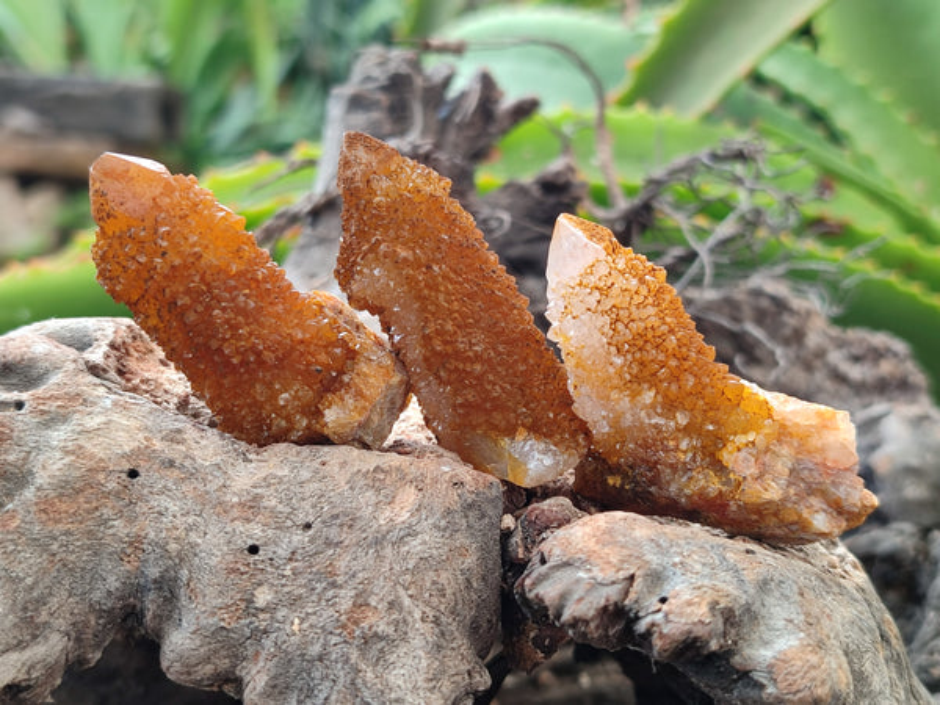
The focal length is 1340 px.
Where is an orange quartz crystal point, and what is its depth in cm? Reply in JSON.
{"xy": [451, 318], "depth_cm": 24.1}
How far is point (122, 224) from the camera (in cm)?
23.0
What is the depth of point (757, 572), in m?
0.225
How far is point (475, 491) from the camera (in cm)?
23.3
